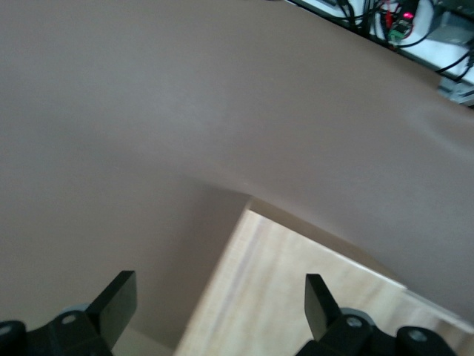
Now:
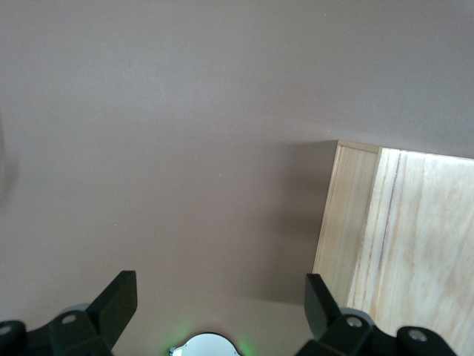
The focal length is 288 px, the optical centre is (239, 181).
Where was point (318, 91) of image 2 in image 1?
[246, 144]
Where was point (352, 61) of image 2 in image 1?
[284, 127]
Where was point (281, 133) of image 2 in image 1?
[201, 170]
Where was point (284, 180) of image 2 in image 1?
[190, 216]
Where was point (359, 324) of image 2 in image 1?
on the gripper
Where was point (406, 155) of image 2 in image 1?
[269, 225]
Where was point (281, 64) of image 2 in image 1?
[219, 109]
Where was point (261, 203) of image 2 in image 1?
[162, 231]
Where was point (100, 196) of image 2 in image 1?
[17, 172]
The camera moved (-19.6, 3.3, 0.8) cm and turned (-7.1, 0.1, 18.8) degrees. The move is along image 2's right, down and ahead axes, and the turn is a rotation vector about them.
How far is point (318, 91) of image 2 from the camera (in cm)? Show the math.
In image 1: (246, 144)
Lens distortion: small
Corrected for the turn = (246, 144) rotated by (7.1, -0.1, -18.8) degrees = (227, 107)
Shift in x = 227 − 318 = -91 px
Pixels from centre = 227 − 239 = -12 px
Depth = (focal length × move right − pixels from centre × move ahead) ÷ shift = (288 × (-19.6) − (-12) × 0.8) ÷ (-91) = (-5644.8 − (-9.6)) ÷ (-91) = -5635.2 ÷ (-91) = 61.9 cm
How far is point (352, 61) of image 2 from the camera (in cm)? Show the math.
In image 1: (284, 127)
Lens distortion: small
Corrected for the turn = (284, 127) rotated by (7.1, -0.1, -18.8) degrees = (259, 77)
Shift in x = 259 − 352 = -93 px
Pixels from centre = 259 − 239 = 20 px
Depth = (focal length × move right − pixels from centre × move ahead) ÷ shift = (288 × (-19.6) − 20 × 0.8) ÷ (-93) = (-5644.8 − 16) ÷ (-93) = -5660.8 ÷ (-93) = 60.9 cm
